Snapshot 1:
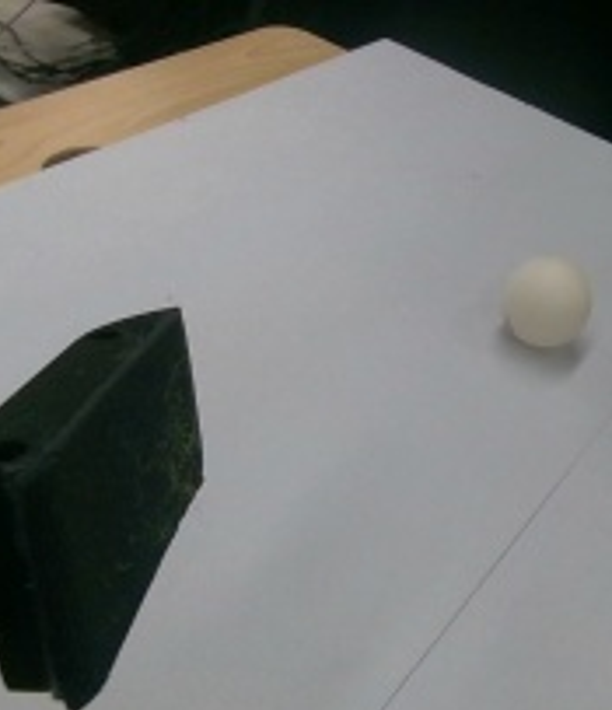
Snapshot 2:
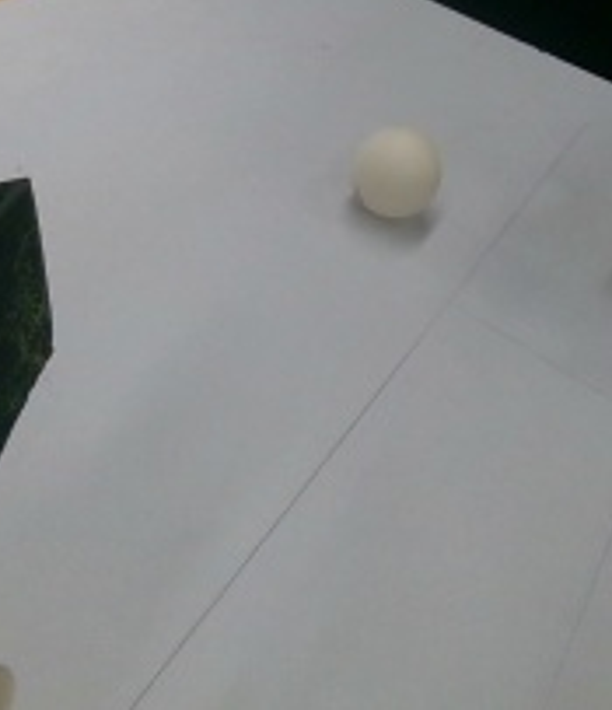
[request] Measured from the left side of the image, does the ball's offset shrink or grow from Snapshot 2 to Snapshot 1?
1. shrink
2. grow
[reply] 2
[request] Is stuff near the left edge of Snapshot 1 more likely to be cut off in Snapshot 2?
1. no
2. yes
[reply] 2
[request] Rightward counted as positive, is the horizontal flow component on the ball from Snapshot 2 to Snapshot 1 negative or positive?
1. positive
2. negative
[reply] 1
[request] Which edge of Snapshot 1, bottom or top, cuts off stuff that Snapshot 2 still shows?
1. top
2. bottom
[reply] 2
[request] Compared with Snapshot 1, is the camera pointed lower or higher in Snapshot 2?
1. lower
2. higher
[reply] 1
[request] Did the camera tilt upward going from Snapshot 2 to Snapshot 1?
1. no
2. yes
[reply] 2
